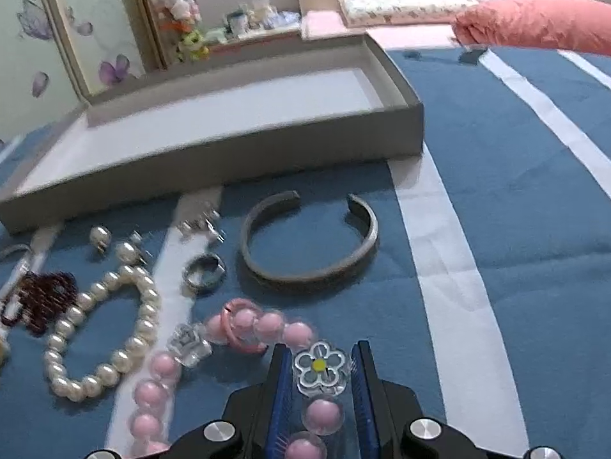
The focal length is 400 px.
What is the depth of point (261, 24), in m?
1.80
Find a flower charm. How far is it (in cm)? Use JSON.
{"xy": [321, 367], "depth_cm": 11.8}
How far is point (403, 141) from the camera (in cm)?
22.8
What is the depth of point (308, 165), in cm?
23.7
